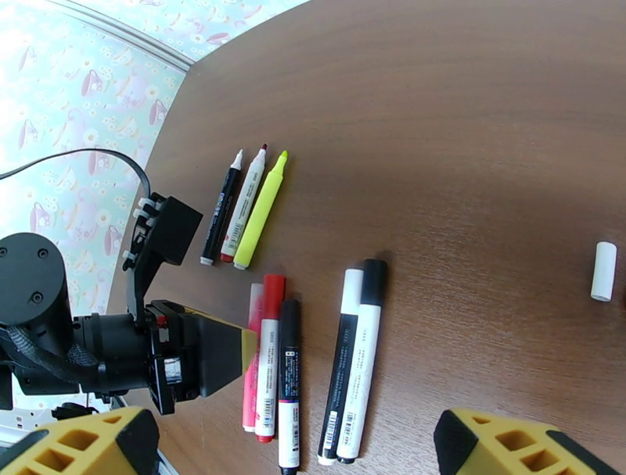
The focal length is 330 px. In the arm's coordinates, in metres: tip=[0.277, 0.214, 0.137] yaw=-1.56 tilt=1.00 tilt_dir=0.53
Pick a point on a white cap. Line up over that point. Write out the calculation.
White cap: at (353, 280)
Going straight down, the gripper lands at: (433, 391)
Offset right in the picture ≈ -0.049 m
Offset up in the picture ≈ 0.080 m
Picture right, in the arm's axes = (cos(yaw), sin(yaw)) = (cos(-1.56), sin(-1.56)) = (0.011, -1.000)
Picture up, in the arm's axes = (-sin(yaw), cos(yaw)) = (1.000, 0.011)
Move = offset right × picture right + offset up × picture up = -0.049 × (0.011, -1.000) + 0.080 × (1.000, 0.011) = (0.079, 0.050) m
Target = tip + move = (0.277, 0.214) + (0.079, 0.050) = (0.356, 0.264) m
Length of the move = √(0.079² + 0.050²) = 0.093 m
Lined up to begin with (within 0.02 m)? 0.093 ≥ 0.02, so no
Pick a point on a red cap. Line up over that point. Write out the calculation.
Red cap: at (272, 283)
Going straight down, the gripper lands at: (433, 391)
Offset right in the picture ≈ -0.126 m
Offset up in the picture ≈ 0.091 m
Picture right, in the arm's axes = (cos(yaw), sin(yaw)) = (cos(-1.56), sin(-1.56)) = (0.011, -1.000)
Picture up, in the arm's axes = (-sin(yaw), cos(yaw)) = (1.000, 0.011)
Move = offset right × picture right + offset up × picture up = -0.126 × (0.011, -1.000) + 0.091 × (1.000, 0.011) = (0.090, 0.127) m
Target = tip + move = (0.277, 0.214) + (0.090, 0.127) = (0.367, 0.341) m
Length of the move = √(0.090² + 0.127²) = 0.156 m
Lined up to begin with (within 0.02 m)? 0.156 ≥ 0.02, so no
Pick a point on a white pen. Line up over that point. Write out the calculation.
White pen: at (255, 172)
Going straight down, the gripper lands at: (433, 391)
Offset right in the picture ≈ -0.153 m
Offset up in the picture ≈ 0.213 m
Picture right, in the arm's axes = (cos(yaw), sin(yaw)) = (cos(-1.56), sin(-1.56)) = (0.011, -1.000)
Picture up, in the arm's axes = (-sin(yaw), cos(yaw)) = (1.000, 0.011)
Move = offset right × picture right + offset up × picture up = -0.153 × (0.011, -1.000) + 0.213 × (1.000, 0.011) = (0.211, 0.155) m
Target = tip + move = (0.277, 0.214) + (0.211, 0.155) = (0.488, 0.369) m
Length of the move = √(0.211² + 0.155²) = 0.262 m
Lined up to begin with (within 0.02 m)? 0.262 ≥ 0.02, so no
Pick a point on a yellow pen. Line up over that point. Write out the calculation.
Yellow pen: at (253, 231)
Going straight down, the gripper lands at: (433, 391)
Offset right in the picture ≈ -0.154 m
Offset up in the picture ≈ 0.147 m
Picture right, in the arm's axes = (cos(yaw), sin(yaw)) = (cos(-1.56), sin(-1.56)) = (0.011, -1.000)
Picture up, in the arm's axes = (-sin(yaw), cos(yaw)) = (1.000, 0.011)
Move = offset right × picture right + offset up × picture up = -0.154 × (0.011, -1.000) + 0.147 × (1.000, 0.011) = (0.145, 0.156) m
Target = tip + move = (0.277, 0.214) + (0.145, 0.156) = (0.422, 0.370) m
Length of the move = √(0.145² + 0.156²) = 0.213 m
Lined up to begin with (within 0.02 m)? 0.213 ≥ 0.02, so no
